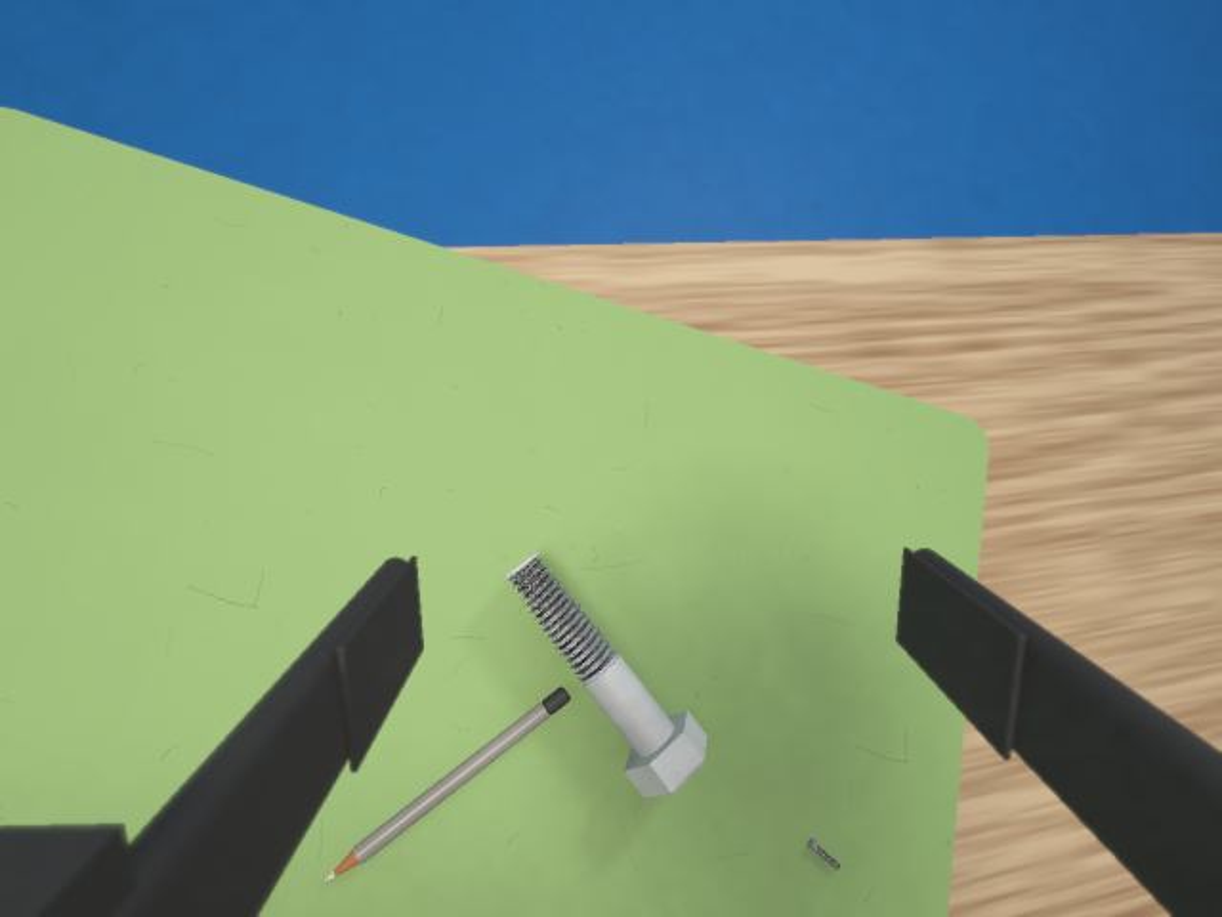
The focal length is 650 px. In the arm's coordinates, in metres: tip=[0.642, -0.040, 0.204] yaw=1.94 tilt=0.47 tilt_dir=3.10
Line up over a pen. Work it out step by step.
Pen: pixel (451, 782)
Going straight down, the gripper lands at: (560, 603)
Offset right in the picture ~ -0.042 m
Offset up in the picture ~ -0.069 m
Picture right, in the arm's axes = (cos(yaw), sin(yaw)) = (cos(1.94), sin(1.94)) = (-0.361, 0.933)
Picture up, in the arm's axes = (-sin(yaw), cos(yaw)) = (-0.933, -0.361)
Move = offset right * picture right + offset up * picture up = -0.042 * (-0.361, 0.933) + (-0.069) * (-0.933, -0.361) = (0.080, -0.014) m
New position = tip + move = (0.642, -0.040) + (0.080, -0.014) = (0.722, -0.054) m
Length of the move = sqrt(0.080**2 + (-0.014)**2) = 0.081 m
Already lined up (within 0.02 m)? 0.081 >= 0.02, so no
